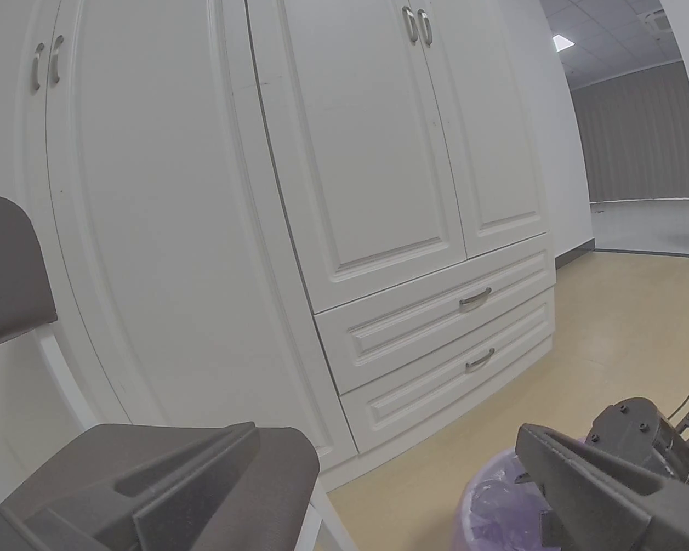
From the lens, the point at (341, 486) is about 600mm away.
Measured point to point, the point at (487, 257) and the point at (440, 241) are 157mm apart.
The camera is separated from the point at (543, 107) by 1517mm.
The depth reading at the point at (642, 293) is 968mm.
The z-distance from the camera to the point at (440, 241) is 625mm.
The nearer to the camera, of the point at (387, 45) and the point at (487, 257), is the point at (387, 45).
